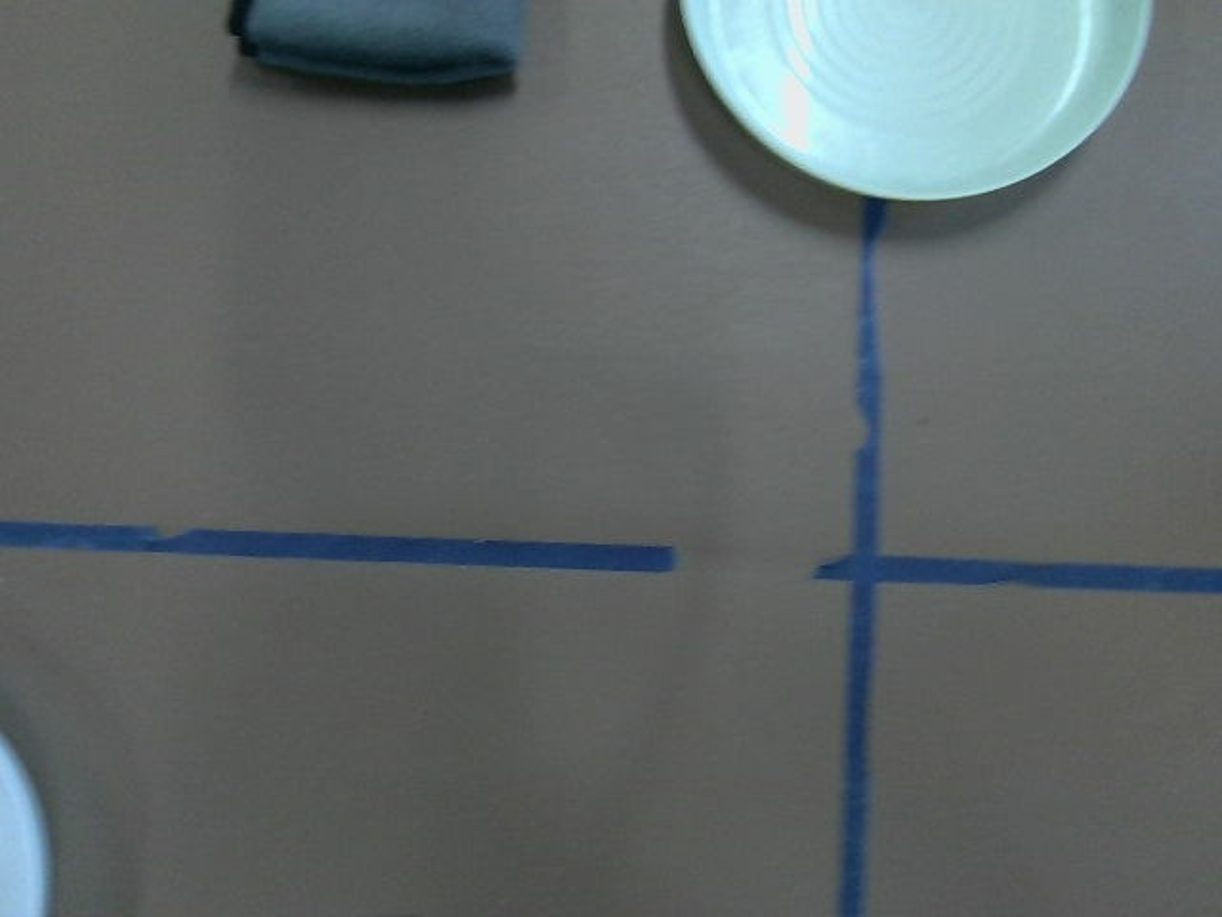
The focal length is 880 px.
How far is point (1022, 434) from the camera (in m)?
0.344
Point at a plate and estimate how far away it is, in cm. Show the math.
Position in the image: (909, 100)
Endpoints: (724, 100), (1119, 100)
Span in pixels = 1119 - 724 = 395 px
True span ~ 15.5 cm
Distance = focal length * true span / span in pixels = 880 * 15.5 / 395 = 34.5 cm
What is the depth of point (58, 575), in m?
0.332
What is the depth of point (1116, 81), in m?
0.348
